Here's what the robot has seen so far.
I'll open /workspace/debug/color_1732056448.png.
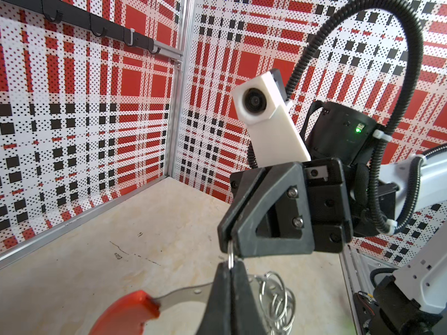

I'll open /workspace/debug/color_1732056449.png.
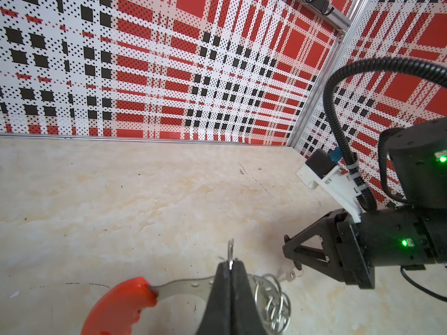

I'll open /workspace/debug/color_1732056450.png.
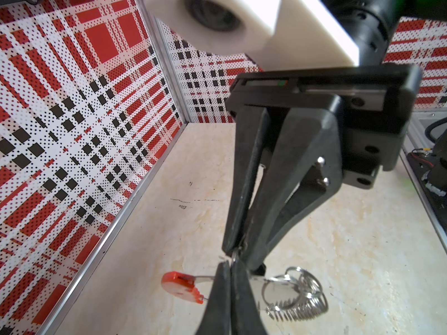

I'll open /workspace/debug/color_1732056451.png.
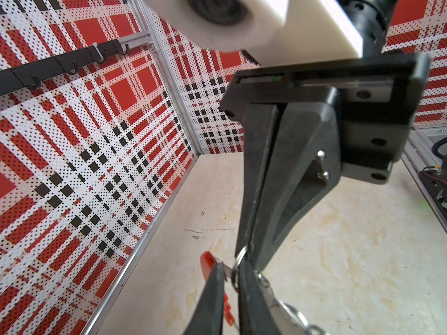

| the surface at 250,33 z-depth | 5.8 cm |
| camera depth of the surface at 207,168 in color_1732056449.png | 50.1 cm |
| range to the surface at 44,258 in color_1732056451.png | 41.1 cm |
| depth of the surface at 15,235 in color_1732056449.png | 25.3 cm |
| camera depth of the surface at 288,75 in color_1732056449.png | 68.2 cm |
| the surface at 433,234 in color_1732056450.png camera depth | 35.1 cm |
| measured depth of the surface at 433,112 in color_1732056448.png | 48.8 cm |
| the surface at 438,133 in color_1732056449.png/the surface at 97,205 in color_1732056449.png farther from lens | the surface at 97,205 in color_1732056449.png |
